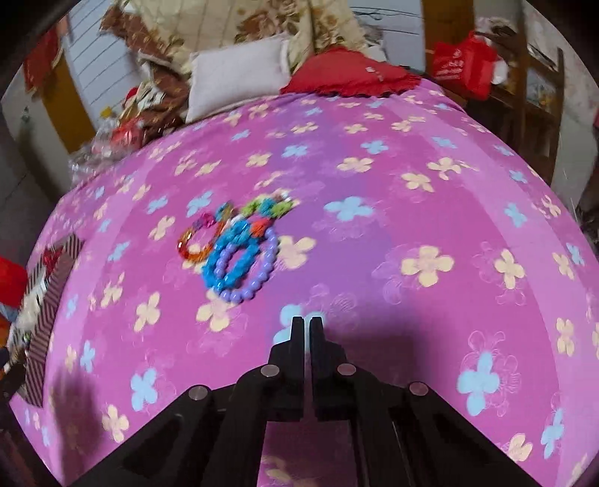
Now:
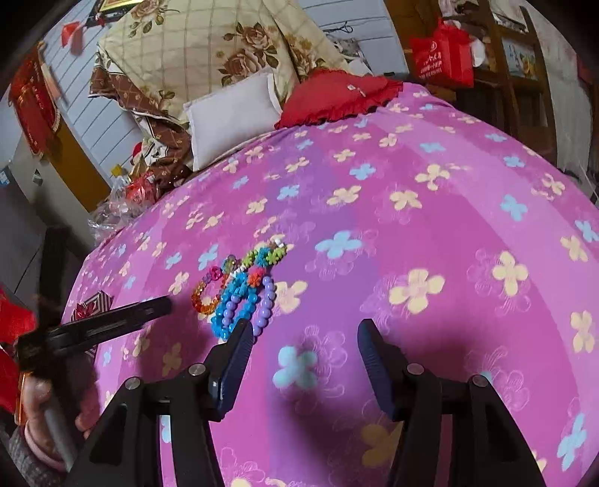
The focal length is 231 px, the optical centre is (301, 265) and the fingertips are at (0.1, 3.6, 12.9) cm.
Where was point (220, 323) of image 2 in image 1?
[213, 274]
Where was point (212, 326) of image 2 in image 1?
[202, 276]
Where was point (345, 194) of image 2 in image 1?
[356, 163]
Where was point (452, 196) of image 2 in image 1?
[462, 189]
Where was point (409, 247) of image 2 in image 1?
[420, 225]
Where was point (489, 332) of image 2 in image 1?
[491, 317]
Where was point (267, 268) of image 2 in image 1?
[271, 221]
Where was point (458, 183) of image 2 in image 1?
[467, 180]
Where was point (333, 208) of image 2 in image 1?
[344, 174]
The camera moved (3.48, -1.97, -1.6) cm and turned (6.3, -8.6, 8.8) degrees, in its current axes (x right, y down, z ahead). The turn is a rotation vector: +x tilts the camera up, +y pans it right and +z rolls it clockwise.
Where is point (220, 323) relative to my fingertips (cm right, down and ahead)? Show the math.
In image 1: (213, 274)
Lens distortion: small
Corrected for the turn = (213, 274) rotated by (-6.3, 8.6, -8.8) degrees = (254, 309)
Disparity in x = 254 - 220 = 34 px
Pixels from centre = 254 - 301 = -47 px
Depth = (focal length × move right - pixels from centre × move ahead) / disparity = (231 × 3.48 - (-47) × (-1.6)) / 34 = (803.88 - 75.2) / 34 = 728.68 / 34 = 21.4 cm
Right of the camera ≈ -8.0 cm
Down from the camera ≈ 5.8 cm
From the fingertips = (right, down, depth) - fingertips = (-8.0, 5.8, 21.4) - (0.1, 3.6, 12.9) = (-8.1, 2.2, 8.5) cm
If I closed now, would that point be between the fingertips? no
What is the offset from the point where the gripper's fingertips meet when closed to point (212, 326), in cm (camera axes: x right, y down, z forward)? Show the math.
In image 1: (202, 276)
Lens distortion: small
Corrected for the turn = (202, 276) rotated by (-6.3, 8.6, -8.8) degrees = (244, 312)
Disparity in x = 244 - 212 = 32 px
Pixels from centre = 244 - 301 = -57 px
Depth = (focal length × move right - pixels from centre × move ahead) / disparity = (231 × 3.48 - (-57) × (-1.6)) / 32 = (803.88 - 91.2) / 32 = 712.68 / 32 = 22.3 cm
Right of the camera ≈ -9.4 cm
Down from the camera ≈ 6.4 cm
From the fingertips = (right, down, depth) - fingertips = (-9.4, 6.4, 22.3) - (0.1, 3.6, 12.9) = (-9.5, 2.8, 9.4) cm
If I closed now, would that point be between the fingertips? no
